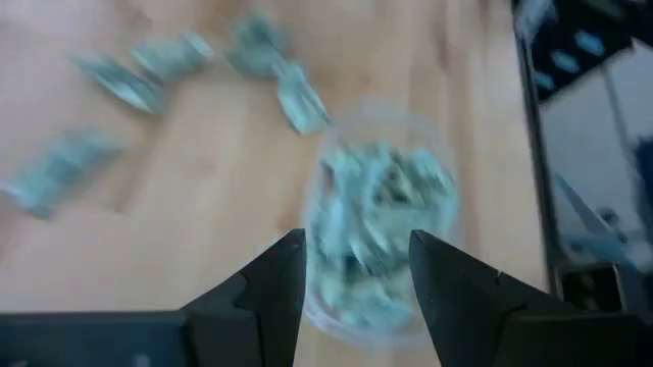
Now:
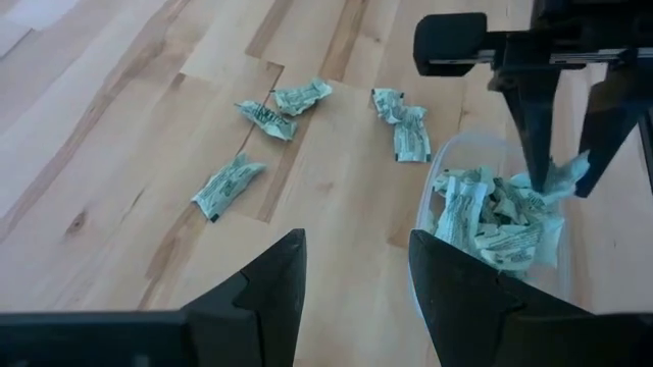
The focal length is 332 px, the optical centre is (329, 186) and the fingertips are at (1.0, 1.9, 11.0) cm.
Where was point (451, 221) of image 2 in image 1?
[343, 205]
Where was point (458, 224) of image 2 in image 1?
[350, 208]
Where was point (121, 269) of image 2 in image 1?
out of view
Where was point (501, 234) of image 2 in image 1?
[396, 218]
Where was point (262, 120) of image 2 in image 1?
[113, 82]
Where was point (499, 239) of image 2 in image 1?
[394, 223]
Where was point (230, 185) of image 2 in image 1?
[62, 167]
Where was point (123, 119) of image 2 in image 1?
out of view
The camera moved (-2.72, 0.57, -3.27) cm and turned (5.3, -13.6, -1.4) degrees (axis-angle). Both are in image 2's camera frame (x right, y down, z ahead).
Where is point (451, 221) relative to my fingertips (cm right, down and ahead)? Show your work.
Match in image 1: (343, 205)
Lens distortion: small
With the camera's turn undone = (343, 205) rotated by (-5.3, 13.6, 1.4) degrees = (424, 239)
Disparity in x = 424 - 451 = -27 px
Pixels from centre = 424 - 329 = 95 px
Depth = (focal length * move right - pixels from centre * move ahead) / disparity = (332 * (-2.72) - 95 * (-3.27)) / (-27) = (-903.04 - (-310.65)) / (-27) = -592.39 / (-27) = 21.9 cm
Right of the camera = (x - centre x) * depth / focal length = (451 - 329) * 21.9 / 332 = 8.0 cm
Down from the camera = (y - centre y) * depth / focal length = (221 - 186) * 21.9 / 332 = 2.3 cm
From the fingertips = (right, down, depth) - fingertips = (8.0, 2.3, 21.9) - (1.0, 1.9, 11.0) = (7.0, 0.4, 10.9) cm
Would closing now pinch that exact spot? no
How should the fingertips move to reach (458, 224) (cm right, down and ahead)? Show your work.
Match in image 1: (350, 208)
Lens distortion: small
With the camera's turn undone = (350, 208) rotated by (-5.3, 13.6, 1.4) degrees = (432, 243)
Disparity in x = 432 - 458 = -26 px
Pixels from centre = 432 - 329 = 103 px
Depth = (focal length * move right - pixels from centre * move ahead) / disparity = (332 * (-2.72) - 103 * (-3.27)) / (-26) = (-903.04 - (-336.81)) / (-26) = -566.23 / (-26) = 21.8 cm
Right of the camera = (x - centre x) * depth / focal length = (458 - 329) * 21.8 / 332 = 8.5 cm
Down from the camera = (y - centre y) * depth / focal length = (224 - 186) * 21.8 / 332 = 2.5 cm
From the fingertips = (right, down, depth) - fingertips = (8.5, 2.5, 21.8) - (1.0, 1.9, 11.0) = (7.5, 0.6, 10.8) cm
Would closing now pinch that exact spot? no
